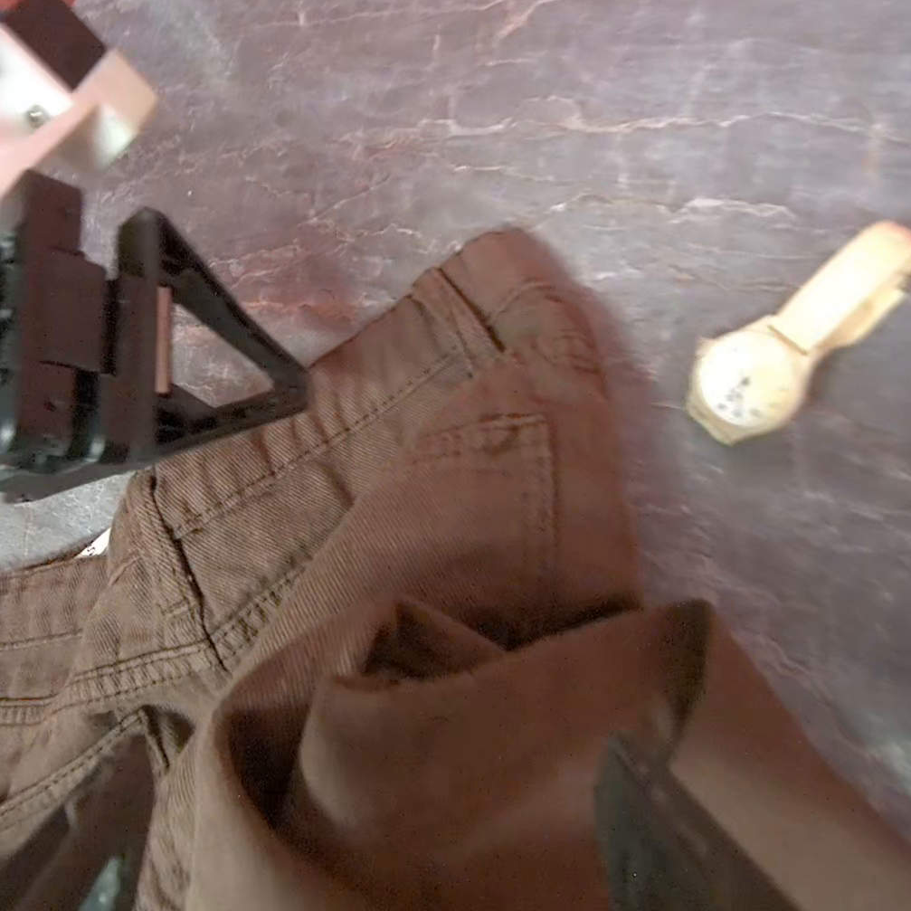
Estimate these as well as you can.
Query: How far are the pincers' tips from the trousers @ column 397, row 551 (inches)?
Result: 3.2
